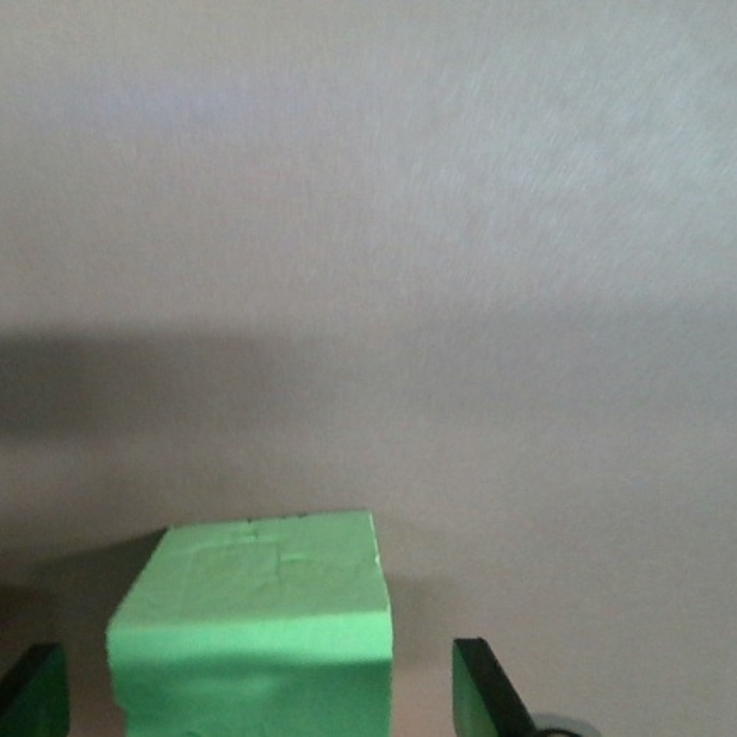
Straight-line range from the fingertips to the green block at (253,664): 36 mm.
